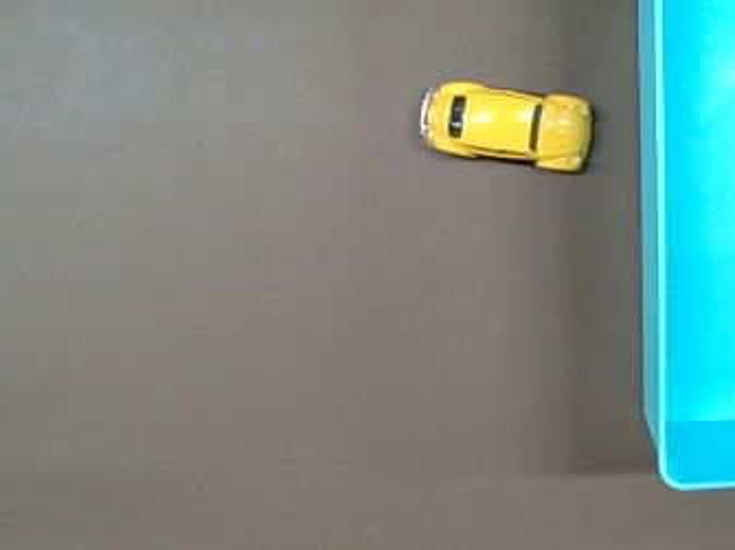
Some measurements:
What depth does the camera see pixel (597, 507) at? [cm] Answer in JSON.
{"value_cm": 58.6}

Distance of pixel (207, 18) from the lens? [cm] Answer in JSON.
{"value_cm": 58.0}

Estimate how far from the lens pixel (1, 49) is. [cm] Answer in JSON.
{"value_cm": 60.1}

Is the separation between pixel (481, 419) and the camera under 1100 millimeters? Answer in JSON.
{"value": true}

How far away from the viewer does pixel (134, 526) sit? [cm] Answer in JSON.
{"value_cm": 63.3}

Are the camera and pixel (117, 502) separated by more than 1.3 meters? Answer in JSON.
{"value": false}

